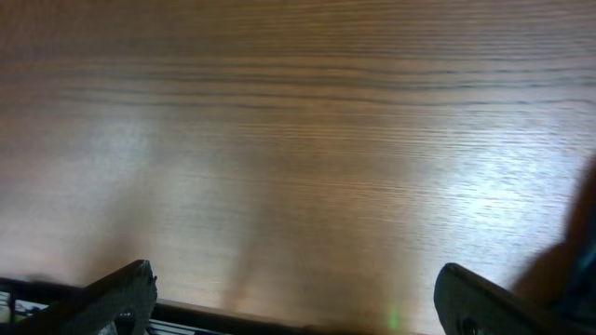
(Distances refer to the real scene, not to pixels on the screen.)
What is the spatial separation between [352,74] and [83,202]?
32.8 cm

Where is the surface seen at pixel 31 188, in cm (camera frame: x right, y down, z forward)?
(-30.5, 2.5, 34.6)

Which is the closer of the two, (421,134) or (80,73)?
(421,134)

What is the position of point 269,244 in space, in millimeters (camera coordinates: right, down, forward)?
(-26, 80, 309)

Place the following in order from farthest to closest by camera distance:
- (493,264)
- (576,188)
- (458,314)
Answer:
(493,264)
(576,188)
(458,314)

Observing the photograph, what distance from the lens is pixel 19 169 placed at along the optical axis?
0.331 metres

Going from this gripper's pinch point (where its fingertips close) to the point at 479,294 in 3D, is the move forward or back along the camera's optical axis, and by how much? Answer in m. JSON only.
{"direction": "back", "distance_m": 0.021}

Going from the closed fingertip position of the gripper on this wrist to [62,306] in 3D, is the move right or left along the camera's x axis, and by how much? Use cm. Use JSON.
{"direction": "left", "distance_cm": 4.8}

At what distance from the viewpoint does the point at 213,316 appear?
17.00 inches

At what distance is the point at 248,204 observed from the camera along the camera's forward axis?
0.922 feet

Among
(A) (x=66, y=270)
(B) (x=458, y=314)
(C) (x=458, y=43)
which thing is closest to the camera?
(B) (x=458, y=314)

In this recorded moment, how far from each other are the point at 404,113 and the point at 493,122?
0.179 ft

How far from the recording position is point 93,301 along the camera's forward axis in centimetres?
6.7

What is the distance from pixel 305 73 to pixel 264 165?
0.085 metres

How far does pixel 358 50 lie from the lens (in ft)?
0.601

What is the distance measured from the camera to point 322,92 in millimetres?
203

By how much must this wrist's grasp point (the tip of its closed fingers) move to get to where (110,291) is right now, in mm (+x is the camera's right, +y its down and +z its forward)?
(-45, -4, -22)

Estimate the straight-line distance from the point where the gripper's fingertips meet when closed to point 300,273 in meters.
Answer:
0.245

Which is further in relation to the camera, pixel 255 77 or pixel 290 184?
pixel 290 184

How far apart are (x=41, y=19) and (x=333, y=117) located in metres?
0.224

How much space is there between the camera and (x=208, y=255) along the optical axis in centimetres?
34.4

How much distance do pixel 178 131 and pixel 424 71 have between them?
7.46 inches

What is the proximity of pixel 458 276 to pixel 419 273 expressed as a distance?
226 millimetres

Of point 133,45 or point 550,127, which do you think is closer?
point 550,127

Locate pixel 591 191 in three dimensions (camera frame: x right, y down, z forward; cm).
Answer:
(20.0, 1.7, 20.2)

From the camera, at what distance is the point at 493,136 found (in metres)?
0.195

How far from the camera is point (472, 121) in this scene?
0.193 m
